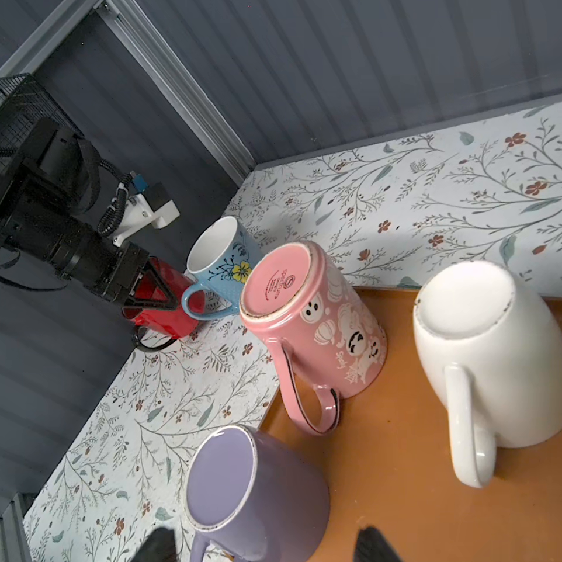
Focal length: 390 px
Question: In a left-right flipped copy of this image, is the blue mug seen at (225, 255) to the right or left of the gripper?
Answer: Right.

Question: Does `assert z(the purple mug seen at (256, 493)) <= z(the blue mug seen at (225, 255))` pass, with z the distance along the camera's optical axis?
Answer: Yes.

